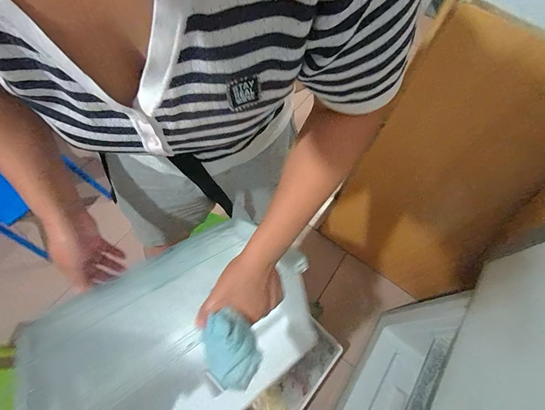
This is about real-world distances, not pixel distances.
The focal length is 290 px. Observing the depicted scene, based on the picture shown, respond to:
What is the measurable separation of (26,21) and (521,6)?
57.9 centimetres

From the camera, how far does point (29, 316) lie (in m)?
1.427

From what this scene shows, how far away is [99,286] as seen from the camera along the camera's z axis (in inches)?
18.85

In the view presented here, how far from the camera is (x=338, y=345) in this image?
3.253ft

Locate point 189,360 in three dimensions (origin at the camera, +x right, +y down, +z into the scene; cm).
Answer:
(-15.2, 28.4, 53.4)

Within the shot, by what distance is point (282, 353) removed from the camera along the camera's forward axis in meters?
0.530

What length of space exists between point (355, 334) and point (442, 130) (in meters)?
0.824

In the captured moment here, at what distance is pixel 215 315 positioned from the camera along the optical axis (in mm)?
332

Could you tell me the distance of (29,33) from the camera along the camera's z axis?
18.8 cm

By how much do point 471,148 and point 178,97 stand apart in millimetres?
638

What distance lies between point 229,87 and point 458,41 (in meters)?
0.463

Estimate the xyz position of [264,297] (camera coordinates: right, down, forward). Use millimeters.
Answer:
(-10, 117, 371)

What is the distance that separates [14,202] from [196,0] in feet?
4.070

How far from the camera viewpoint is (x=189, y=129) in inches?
11.52

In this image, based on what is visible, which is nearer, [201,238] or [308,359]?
[201,238]

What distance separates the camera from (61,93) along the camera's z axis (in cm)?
24.2

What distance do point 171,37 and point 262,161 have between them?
1.199ft

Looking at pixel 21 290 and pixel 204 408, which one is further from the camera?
pixel 21 290

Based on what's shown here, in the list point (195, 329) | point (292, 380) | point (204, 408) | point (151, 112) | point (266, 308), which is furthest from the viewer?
point (292, 380)

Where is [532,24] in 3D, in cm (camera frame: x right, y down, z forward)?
(36.6, -25.4, 41.2)

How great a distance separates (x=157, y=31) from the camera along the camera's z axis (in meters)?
0.193

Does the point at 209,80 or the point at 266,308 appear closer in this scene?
the point at 209,80

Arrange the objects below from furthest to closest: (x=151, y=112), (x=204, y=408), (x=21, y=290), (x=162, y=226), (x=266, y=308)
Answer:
1. (x=21, y=290)
2. (x=162, y=226)
3. (x=204, y=408)
4. (x=266, y=308)
5. (x=151, y=112)
